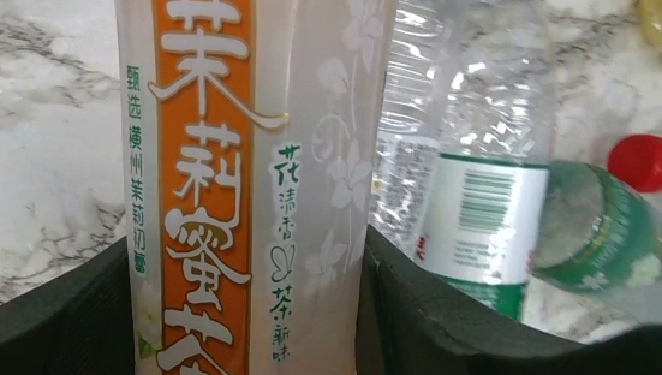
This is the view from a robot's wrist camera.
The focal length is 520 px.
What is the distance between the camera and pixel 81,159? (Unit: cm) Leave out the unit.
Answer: 21.6
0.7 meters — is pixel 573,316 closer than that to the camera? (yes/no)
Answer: yes
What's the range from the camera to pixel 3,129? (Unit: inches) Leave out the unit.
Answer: 7.9
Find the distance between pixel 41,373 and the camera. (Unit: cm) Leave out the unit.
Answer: 6.7
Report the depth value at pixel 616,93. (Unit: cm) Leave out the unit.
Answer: 33.0
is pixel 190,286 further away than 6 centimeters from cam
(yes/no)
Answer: yes
